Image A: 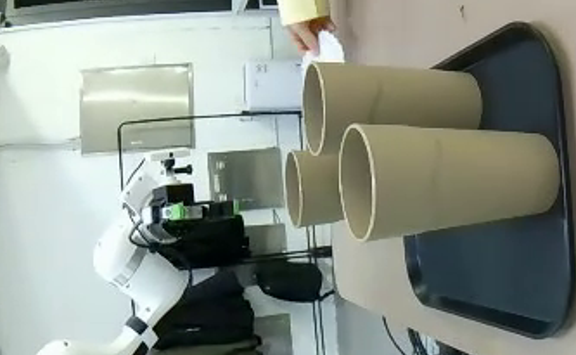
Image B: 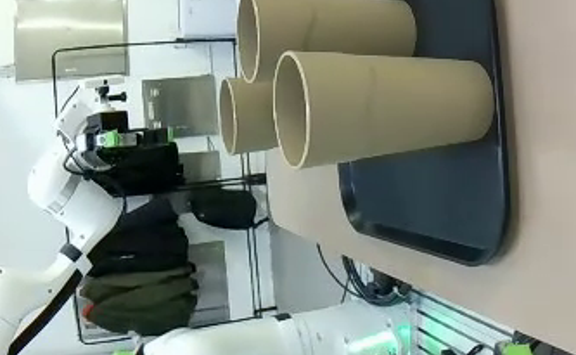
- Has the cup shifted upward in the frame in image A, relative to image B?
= no
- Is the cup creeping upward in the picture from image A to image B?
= yes
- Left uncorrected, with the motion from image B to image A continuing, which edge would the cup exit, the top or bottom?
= bottom
